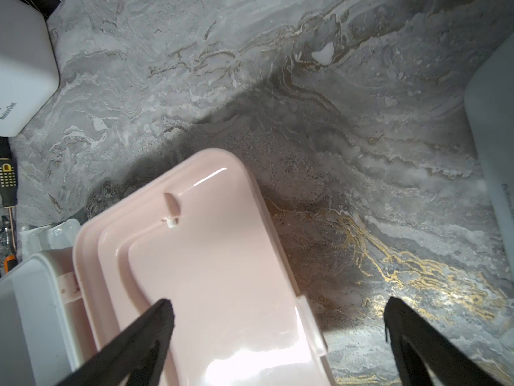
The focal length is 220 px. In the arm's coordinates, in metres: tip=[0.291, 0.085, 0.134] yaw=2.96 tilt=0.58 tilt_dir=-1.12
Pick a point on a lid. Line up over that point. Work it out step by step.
Lid: pixel (185, 243)
Going straight down, the gripper lands at: (330, 244)
Offset right in the picture ~ -0.094 m
Offset up in the picture ~ 0.011 m
Picture right, in the arm's axes = (cos(yaw), sin(yaw)) = (cos(2.96), sin(2.96)) = (-0.984, 0.181)
Picture up, in the arm's axes = (-sin(yaw), cos(yaw)) = (-0.181, -0.984)
Move = offset right * picture right + offset up * picture up = -0.094 * (-0.984, 0.181) + 0.011 * (-0.181, -0.984) = (0.091, -0.028) m
New position = tip + move = (0.291, 0.085) + (0.091, -0.028) = (0.382, 0.057) m
Distance to move = sqrt(0.091**2 + (-0.028)**2) = 0.095 m
Lined up before moving (within 0.02 m)? 0.095 >= 0.02, so no
